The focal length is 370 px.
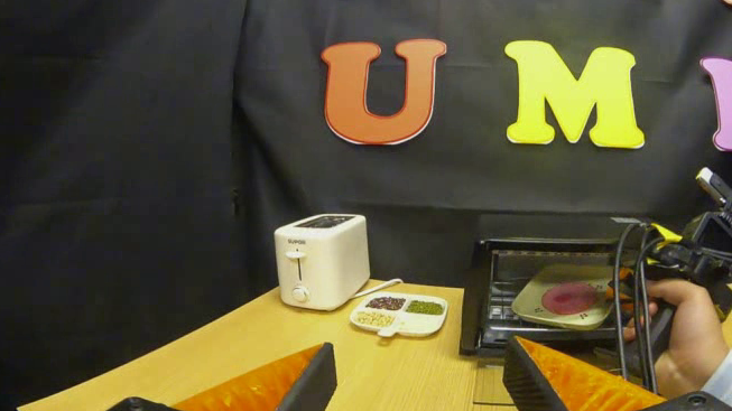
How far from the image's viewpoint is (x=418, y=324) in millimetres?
526

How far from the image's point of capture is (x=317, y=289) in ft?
1.94

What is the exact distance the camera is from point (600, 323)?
1.227 ft

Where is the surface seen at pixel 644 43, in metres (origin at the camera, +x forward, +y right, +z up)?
(0.595, 0.665, 0.461)

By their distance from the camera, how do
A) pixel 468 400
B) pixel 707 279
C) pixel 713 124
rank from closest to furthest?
1. pixel 707 279
2. pixel 468 400
3. pixel 713 124

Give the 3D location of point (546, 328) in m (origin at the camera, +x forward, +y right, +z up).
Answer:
(0.409, 0.234, -0.192)

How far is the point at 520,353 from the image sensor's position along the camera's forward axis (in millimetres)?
120

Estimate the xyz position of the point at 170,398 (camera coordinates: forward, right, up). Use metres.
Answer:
(0.318, -0.242, -0.255)

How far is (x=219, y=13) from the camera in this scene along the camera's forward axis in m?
0.73

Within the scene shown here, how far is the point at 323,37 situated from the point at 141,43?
1.504ft

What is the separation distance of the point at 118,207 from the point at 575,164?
3.235 ft

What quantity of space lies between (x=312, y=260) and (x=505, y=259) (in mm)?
304

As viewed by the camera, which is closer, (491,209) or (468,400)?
(468,400)

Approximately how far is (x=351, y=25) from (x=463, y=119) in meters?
0.40

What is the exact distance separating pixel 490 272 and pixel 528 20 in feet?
2.32

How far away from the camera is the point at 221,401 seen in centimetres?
9.3

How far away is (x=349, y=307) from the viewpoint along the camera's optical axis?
621mm

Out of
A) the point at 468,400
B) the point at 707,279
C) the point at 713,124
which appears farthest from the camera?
the point at 713,124

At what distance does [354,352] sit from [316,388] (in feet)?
1.24

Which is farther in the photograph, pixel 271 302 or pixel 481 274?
pixel 271 302

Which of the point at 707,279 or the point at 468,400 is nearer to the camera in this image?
the point at 707,279

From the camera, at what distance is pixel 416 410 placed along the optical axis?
32.9 cm

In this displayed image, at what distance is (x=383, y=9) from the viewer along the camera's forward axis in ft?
2.56
